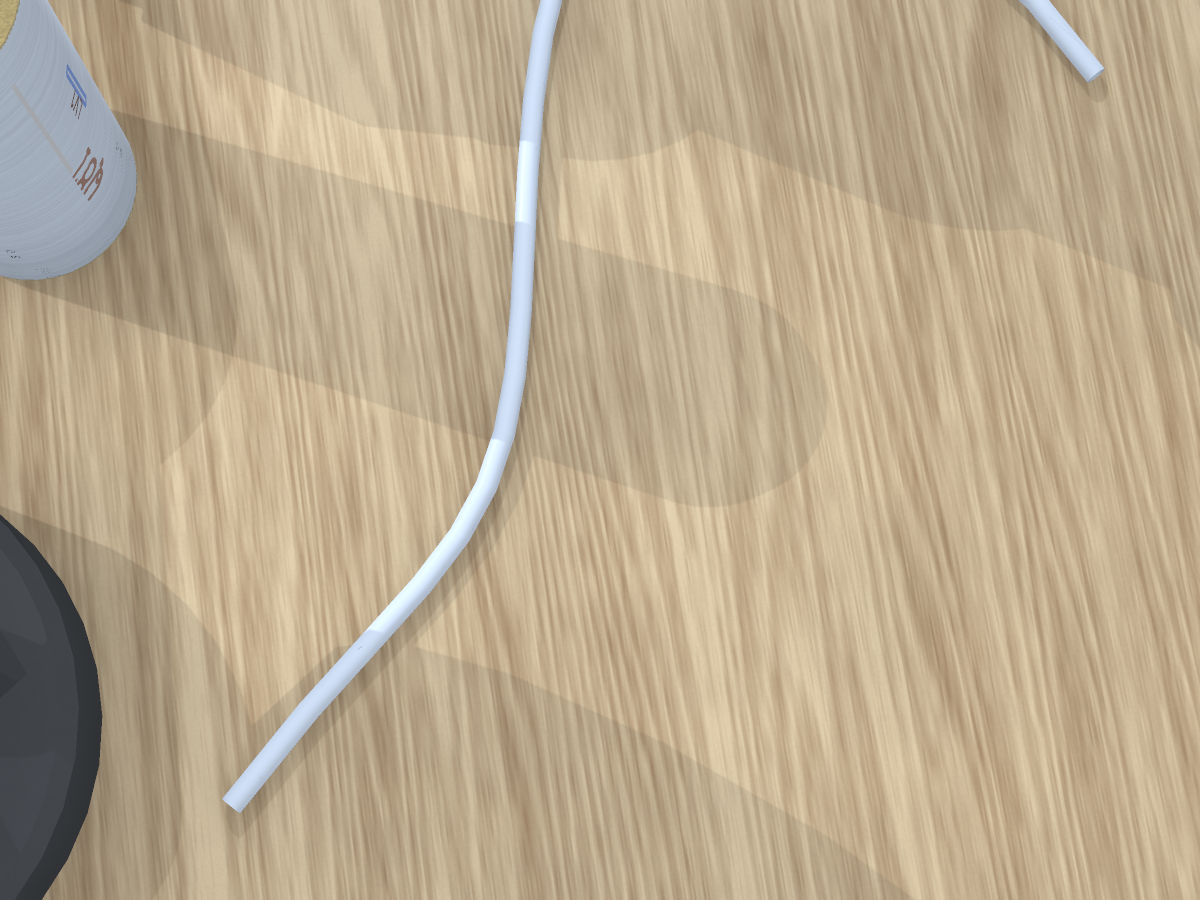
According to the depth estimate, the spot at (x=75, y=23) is 23.1 inches from the camera.
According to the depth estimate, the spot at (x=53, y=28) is 18.9 inches from the camera.
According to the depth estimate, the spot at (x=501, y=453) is 22.0 inches from the camera.
